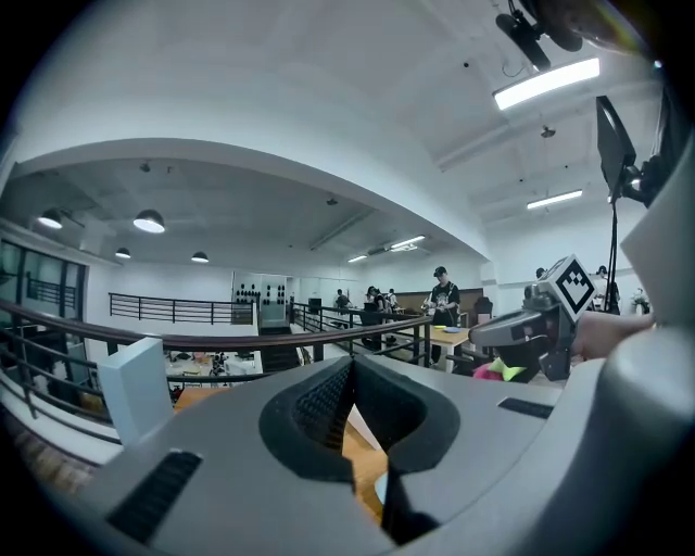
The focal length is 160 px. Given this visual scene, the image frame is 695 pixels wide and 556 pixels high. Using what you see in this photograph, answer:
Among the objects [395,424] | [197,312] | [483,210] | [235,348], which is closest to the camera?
[395,424]

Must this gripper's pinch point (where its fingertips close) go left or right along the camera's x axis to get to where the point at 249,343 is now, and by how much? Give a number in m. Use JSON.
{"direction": "left", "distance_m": 0.546}

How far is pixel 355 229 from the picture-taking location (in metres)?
5.012

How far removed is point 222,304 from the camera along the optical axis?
4.779m

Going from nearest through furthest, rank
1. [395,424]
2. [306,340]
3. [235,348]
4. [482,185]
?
1. [395,424]
2. [235,348]
3. [306,340]
4. [482,185]

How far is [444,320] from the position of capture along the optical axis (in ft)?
7.941

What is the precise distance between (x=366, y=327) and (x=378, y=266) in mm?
4779

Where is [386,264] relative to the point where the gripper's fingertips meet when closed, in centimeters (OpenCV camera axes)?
(135.6, -47.4, 572.1)

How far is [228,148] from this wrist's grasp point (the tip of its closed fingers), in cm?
133.7

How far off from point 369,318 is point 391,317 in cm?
59.6

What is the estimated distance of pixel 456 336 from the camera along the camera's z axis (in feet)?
5.612

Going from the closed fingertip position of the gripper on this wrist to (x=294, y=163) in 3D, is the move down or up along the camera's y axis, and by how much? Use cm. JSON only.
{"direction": "up", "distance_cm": 84.9}

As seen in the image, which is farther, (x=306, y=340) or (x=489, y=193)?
(x=489, y=193)

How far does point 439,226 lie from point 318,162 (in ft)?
5.581

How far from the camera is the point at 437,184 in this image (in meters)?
2.202

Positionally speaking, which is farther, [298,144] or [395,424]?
[298,144]

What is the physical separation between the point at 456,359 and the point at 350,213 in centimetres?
390.3

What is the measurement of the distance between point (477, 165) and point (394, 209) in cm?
225.1

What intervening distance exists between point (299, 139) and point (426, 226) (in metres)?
1.746

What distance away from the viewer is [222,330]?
4377 mm

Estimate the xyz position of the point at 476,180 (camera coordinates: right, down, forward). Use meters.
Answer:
(2.526, -1.887, 2.486)

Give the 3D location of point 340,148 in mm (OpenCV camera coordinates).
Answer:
(-69, -1126, 1229)

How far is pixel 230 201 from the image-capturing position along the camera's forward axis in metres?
3.153

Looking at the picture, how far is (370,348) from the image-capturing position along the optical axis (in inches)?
104.09

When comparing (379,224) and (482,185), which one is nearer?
(482,185)

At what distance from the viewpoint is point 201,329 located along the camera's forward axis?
4110 mm

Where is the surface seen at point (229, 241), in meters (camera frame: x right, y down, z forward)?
(-3.900, -1.134, 4.660)
